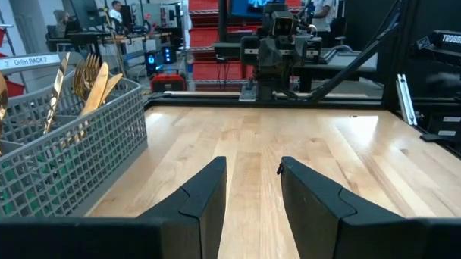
What direction, left or right, puts the gripper in line with the basket near <58, 168>?
1. right 2. left
Answer: 2. left
Looking at this photo, what's the depth of the basket near <58, 168>?
1. 6.6 inches 2. 3.9 inches 3. 11.1 inches
Answer: 3. 11.1 inches
